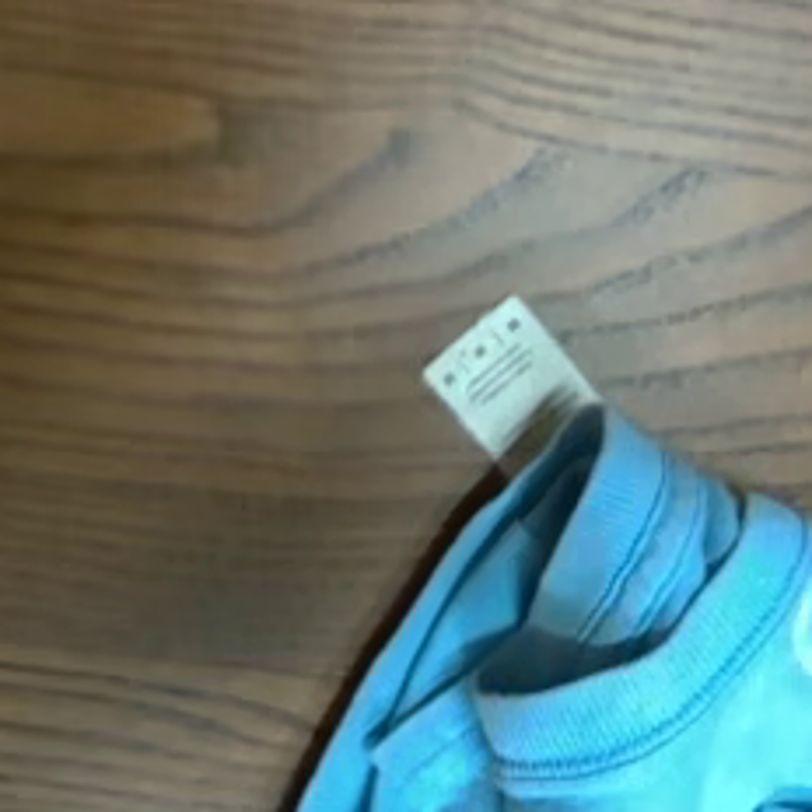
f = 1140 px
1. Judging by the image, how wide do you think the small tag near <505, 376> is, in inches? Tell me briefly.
1.0 inches or so.
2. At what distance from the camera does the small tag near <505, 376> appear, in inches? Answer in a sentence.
Its depth is about 9.6 inches.
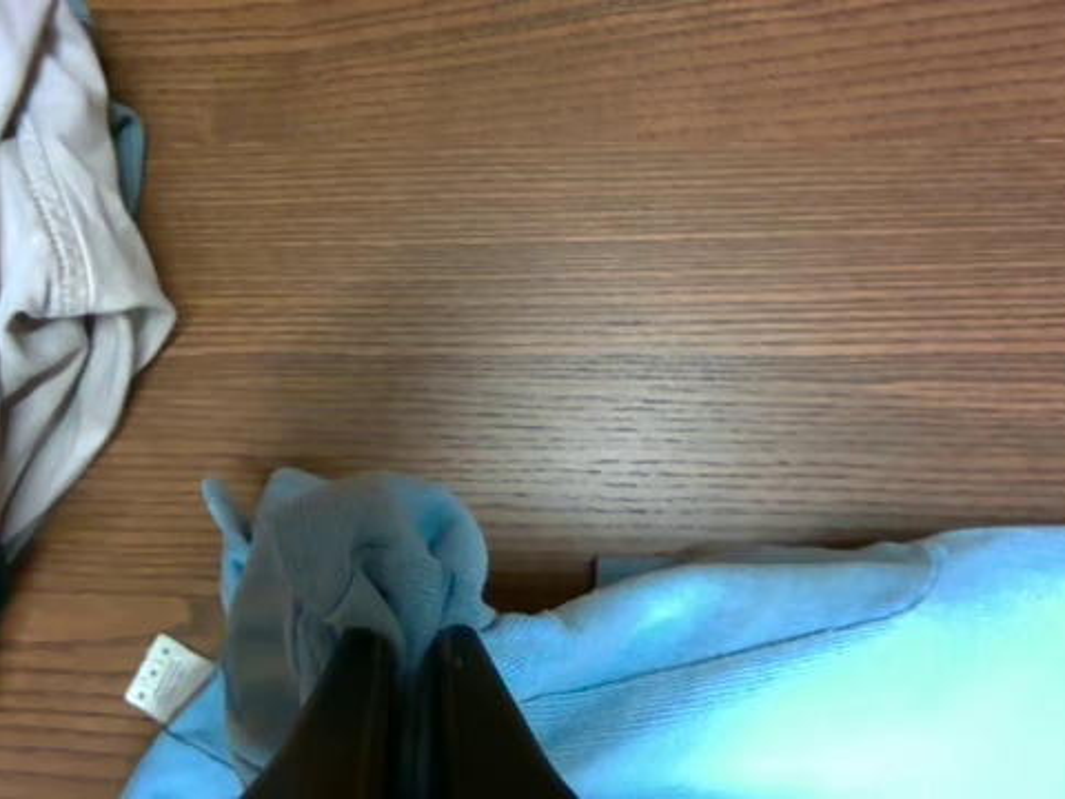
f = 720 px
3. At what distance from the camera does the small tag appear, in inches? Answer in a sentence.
Its depth is about 10.0 inches.
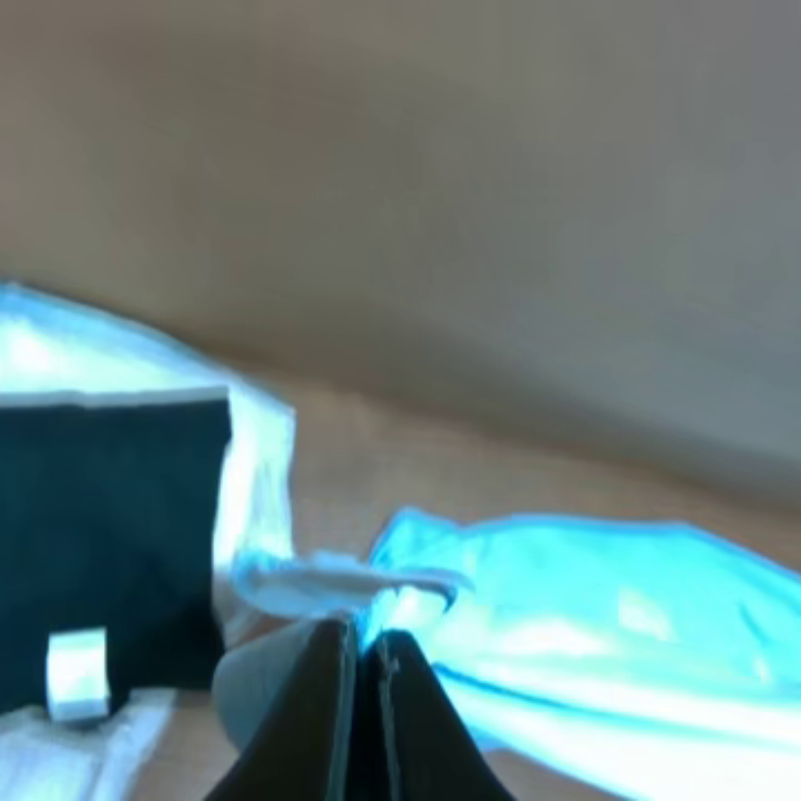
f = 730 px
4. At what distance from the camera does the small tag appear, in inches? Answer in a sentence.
Its depth is about 13.6 inches.
